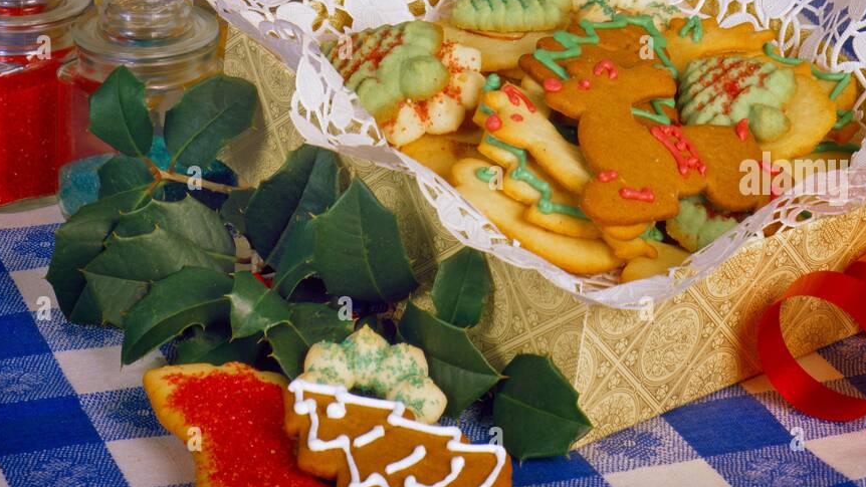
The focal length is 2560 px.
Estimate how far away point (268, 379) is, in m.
1.022
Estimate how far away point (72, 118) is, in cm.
116.6
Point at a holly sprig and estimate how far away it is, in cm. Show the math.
Location: (295, 255)
Edge pixels: (98, 176), (589, 423)
Apparent span = √((589 − 98)² + (423 − 176)²) = 550 px
True span ≈ 22.6 cm
Distance = focal length × true span ÷ apparent span = 2560 × 22.6 ÷ 550 = 105.2 cm
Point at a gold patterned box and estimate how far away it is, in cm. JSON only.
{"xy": [666, 329], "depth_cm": 101.6}
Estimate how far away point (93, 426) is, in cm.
102.6
